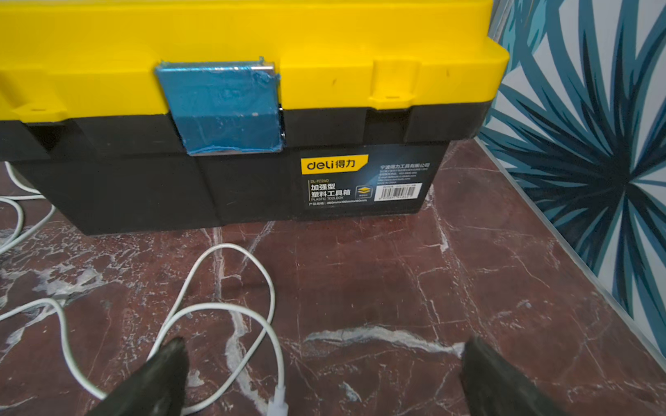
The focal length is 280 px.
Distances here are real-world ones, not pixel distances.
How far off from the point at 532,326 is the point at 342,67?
0.232 meters

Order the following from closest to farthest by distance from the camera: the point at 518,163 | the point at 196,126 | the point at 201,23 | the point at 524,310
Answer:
the point at 201,23 < the point at 196,126 < the point at 524,310 < the point at 518,163

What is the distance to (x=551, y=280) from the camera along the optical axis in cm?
25.3

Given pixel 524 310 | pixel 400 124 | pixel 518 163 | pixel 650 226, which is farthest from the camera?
pixel 518 163

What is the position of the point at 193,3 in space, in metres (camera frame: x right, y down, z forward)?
(-0.072, -0.099, 0.135)

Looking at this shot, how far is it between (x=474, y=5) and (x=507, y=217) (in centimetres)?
21.0

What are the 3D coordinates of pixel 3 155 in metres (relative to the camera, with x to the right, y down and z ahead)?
(-0.202, -0.030, 0.159)

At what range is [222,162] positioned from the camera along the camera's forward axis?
0.668 ft

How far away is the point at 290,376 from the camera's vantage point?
198mm

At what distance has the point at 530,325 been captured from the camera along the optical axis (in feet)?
0.747

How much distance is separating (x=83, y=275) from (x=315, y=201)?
21.0 cm

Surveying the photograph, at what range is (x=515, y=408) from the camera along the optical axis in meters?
0.074

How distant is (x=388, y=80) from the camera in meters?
0.167

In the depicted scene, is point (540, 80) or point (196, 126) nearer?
point (196, 126)

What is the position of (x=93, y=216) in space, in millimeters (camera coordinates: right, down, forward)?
(-205, 6, 229)

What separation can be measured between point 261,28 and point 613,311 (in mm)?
329

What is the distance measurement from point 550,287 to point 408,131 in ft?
0.607

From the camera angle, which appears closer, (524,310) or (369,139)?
(369,139)

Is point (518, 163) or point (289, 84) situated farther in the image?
point (518, 163)

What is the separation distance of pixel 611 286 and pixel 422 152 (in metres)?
0.258

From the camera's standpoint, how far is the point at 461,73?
16.6 centimetres

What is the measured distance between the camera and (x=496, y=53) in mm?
169

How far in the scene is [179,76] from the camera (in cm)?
14.5
